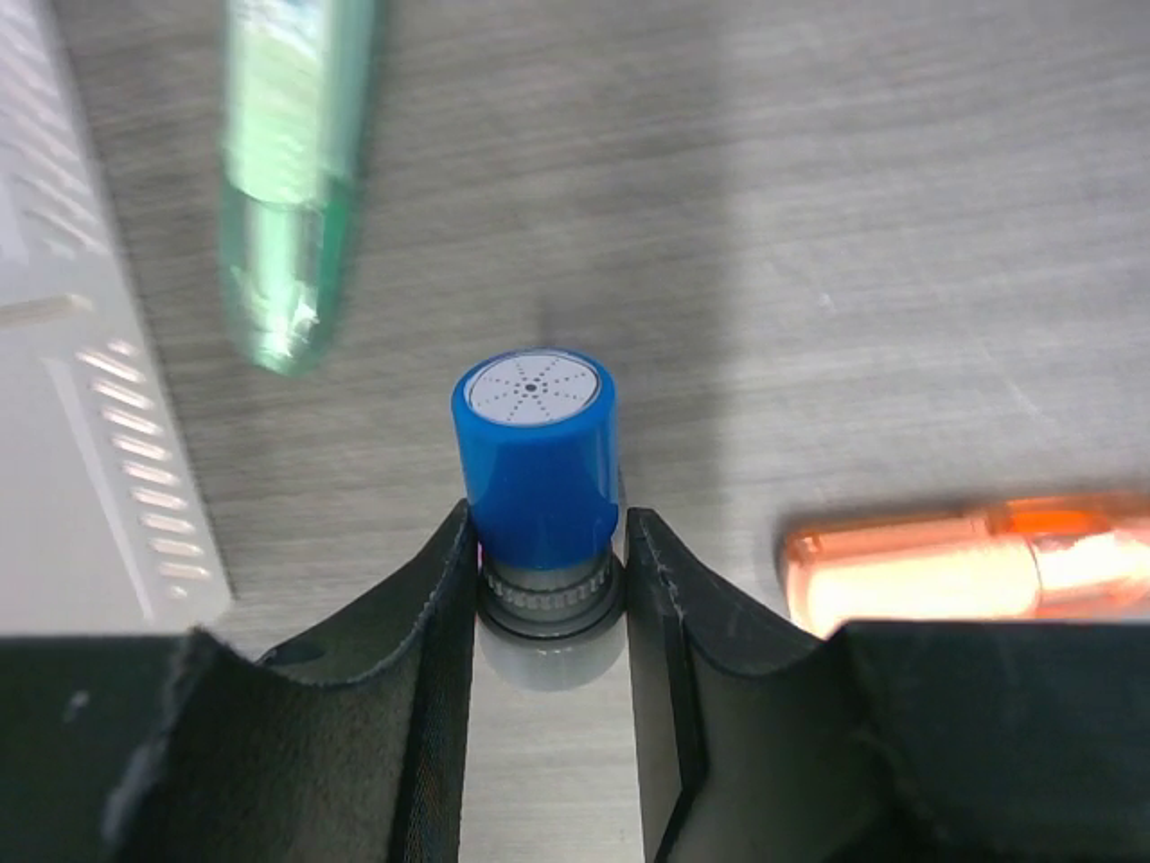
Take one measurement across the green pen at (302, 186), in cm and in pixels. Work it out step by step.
Physical span ≈ 2.5 cm
Opposite edges: (224, 184), (354, 188)
Span in pixels = √((354 - 224)² + (188 - 184)²) = 130 px
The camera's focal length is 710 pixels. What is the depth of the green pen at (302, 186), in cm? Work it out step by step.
Distance from the camera = focal length × physical span / span in pixels = 710 × 2.5 / 130 = 13.7 cm
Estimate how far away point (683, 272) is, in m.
0.146
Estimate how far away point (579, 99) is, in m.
0.138
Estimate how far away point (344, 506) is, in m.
0.173
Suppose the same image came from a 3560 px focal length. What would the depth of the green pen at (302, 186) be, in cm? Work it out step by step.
Distance from the camera = focal length × physical span / span in pixels = 3560 × 2.5 / 130 = 68.5 cm
